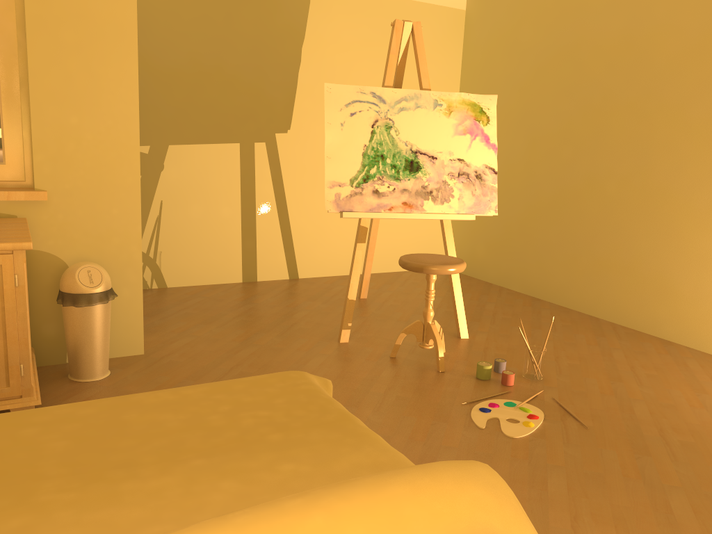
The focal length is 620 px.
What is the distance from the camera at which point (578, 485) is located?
2.13 meters

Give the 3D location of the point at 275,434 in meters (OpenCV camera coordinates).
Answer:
(-0.19, 0.40, 1.48)

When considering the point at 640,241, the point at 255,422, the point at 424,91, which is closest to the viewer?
the point at 255,422

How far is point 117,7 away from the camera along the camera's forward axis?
9.22 ft

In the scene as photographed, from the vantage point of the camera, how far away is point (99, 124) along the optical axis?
2.87 meters

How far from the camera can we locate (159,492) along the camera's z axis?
1220 mm

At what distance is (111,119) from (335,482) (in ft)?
7.61

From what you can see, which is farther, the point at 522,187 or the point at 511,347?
the point at 522,187

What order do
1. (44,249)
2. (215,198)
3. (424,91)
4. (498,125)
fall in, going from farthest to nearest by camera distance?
(498,125) → (215,198) → (424,91) → (44,249)

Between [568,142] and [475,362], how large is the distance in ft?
6.71

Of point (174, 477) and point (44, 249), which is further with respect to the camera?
point (44, 249)

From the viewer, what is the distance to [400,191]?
353 cm

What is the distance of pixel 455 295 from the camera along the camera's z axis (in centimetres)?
369

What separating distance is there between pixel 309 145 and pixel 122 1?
87.5 inches

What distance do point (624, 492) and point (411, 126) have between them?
2226 mm

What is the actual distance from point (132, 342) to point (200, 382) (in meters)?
0.53

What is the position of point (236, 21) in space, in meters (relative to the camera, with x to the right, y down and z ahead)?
(-0.86, -1.77, 4.45)

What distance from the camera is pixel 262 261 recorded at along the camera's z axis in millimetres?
4909

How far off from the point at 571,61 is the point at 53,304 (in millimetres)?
3712

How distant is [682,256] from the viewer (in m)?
3.76

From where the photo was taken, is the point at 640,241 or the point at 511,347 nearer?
the point at 511,347

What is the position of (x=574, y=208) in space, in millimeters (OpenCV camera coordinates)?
(1580, -425, 4455)

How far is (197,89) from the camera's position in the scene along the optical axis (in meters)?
4.41
